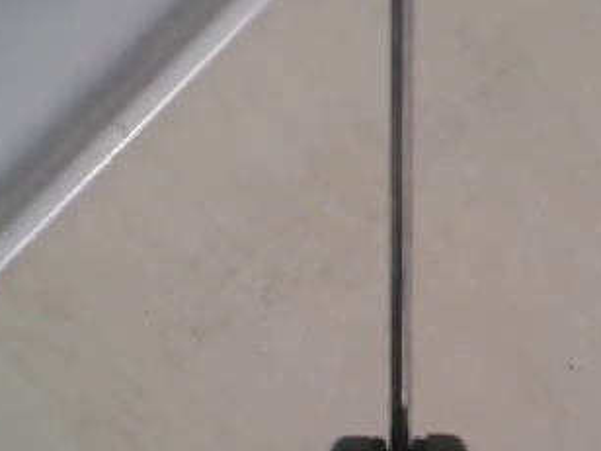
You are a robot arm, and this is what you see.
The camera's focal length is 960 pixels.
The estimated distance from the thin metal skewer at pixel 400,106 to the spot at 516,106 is 2.9 centimetres.
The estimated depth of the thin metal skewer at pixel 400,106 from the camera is 24.5 centimetres.
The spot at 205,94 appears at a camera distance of 25.1 centimetres.
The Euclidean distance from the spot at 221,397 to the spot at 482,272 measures 7.4 centimetres.
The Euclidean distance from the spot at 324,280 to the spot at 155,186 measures 5.0 centimetres.
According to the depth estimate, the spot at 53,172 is 24.9 centimetres from the camera.
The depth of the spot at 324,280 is 24.5 centimetres.
